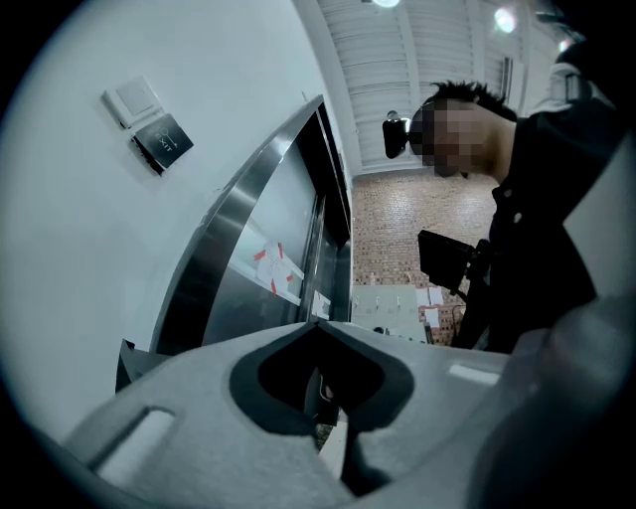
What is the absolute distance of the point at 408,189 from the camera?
3.342 meters

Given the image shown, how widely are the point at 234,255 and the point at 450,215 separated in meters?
3.902

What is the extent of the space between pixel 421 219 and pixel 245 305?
346.6 centimetres

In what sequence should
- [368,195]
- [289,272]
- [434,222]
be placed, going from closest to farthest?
[289,272], [434,222], [368,195]

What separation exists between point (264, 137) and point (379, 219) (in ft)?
10.160

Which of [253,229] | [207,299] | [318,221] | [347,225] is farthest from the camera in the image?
[347,225]

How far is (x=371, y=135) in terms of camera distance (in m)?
3.433

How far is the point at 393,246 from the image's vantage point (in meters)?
2.705

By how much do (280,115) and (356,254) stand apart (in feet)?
8.421

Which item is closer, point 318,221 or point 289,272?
point 289,272

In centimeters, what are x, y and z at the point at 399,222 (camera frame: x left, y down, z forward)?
(-172.1, -62.8, 293.2)

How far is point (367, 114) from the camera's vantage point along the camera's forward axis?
298.6cm

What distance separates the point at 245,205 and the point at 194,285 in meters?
0.208

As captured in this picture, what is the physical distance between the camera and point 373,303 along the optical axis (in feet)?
6.383

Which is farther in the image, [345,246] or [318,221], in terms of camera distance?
[345,246]

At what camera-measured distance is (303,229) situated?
1216 mm

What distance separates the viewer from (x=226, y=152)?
304 millimetres

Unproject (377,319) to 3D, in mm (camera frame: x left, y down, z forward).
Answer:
(-769, 899, 1812)

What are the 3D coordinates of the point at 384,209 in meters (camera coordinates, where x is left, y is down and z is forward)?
(-1.503, -0.981, 3.235)

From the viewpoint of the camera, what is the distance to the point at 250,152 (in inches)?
15.17

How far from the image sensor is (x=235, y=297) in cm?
52.7

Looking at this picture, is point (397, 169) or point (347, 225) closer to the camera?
point (347, 225)

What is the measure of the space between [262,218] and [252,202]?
1.339ft
